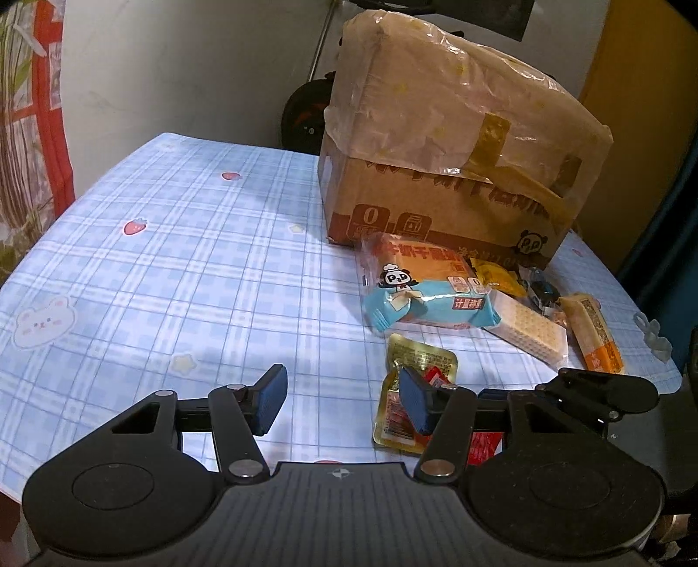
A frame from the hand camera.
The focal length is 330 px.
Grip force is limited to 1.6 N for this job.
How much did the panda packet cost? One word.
Unknown
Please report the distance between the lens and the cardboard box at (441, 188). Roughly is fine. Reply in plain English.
Looks like 282 millimetres.
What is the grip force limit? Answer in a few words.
1.6 N
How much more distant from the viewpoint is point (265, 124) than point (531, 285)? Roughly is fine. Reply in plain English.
Roughly 995 millimetres farther from the camera.
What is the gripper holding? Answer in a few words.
Nothing, it's empty
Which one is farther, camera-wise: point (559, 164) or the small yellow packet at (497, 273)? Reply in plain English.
The small yellow packet at (497, 273) is further away.
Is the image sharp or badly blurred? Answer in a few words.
Fairly sharp overall
